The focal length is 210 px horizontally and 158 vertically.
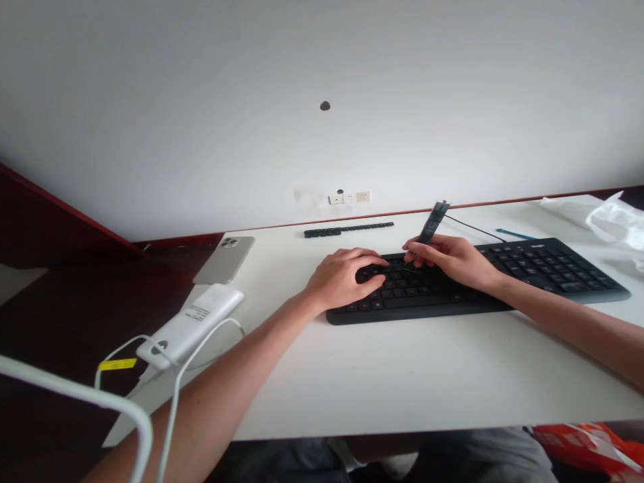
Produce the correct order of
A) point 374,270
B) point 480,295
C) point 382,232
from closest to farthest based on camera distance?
point 480,295 < point 374,270 < point 382,232

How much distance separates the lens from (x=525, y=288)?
0.233 metres

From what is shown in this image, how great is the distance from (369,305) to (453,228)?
291 mm

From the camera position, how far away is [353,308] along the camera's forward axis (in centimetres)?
30.9

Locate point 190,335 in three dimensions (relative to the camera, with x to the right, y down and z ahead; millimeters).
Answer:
(-186, 176, 310)

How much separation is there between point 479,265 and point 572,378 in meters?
0.177

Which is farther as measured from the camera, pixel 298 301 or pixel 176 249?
pixel 176 249

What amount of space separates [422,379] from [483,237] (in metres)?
0.336

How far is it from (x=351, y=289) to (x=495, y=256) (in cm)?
26.5

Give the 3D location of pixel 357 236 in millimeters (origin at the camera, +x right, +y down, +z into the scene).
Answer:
(82, -15, 456)

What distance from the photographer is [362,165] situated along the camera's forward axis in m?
1.195

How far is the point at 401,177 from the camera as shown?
4.003 ft

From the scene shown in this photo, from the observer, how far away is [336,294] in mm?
292

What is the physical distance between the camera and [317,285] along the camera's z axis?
12.03 inches

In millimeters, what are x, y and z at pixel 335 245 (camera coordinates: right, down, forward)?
(31, 11, 448)

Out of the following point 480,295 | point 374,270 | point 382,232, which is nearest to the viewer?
point 480,295

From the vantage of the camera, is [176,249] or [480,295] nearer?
[480,295]

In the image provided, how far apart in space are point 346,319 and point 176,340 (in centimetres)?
24.4

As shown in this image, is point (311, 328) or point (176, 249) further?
point (176, 249)

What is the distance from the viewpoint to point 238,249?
488 millimetres

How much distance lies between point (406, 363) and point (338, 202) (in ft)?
3.960

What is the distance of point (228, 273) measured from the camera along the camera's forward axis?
1.427 feet

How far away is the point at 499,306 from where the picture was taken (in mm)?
277
